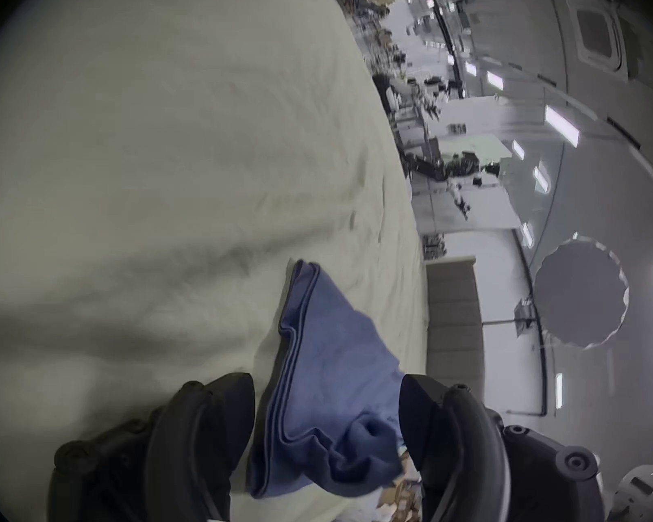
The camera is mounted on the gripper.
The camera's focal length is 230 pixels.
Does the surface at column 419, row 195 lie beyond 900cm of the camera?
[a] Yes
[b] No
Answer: b
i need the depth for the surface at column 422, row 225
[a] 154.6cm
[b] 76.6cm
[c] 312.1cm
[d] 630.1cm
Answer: c
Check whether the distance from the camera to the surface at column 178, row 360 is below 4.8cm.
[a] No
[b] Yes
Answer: a
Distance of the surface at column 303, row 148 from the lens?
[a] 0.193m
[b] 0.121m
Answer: a
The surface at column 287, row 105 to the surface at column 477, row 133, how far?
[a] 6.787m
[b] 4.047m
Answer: a
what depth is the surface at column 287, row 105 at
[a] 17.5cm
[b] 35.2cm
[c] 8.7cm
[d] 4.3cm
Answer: a
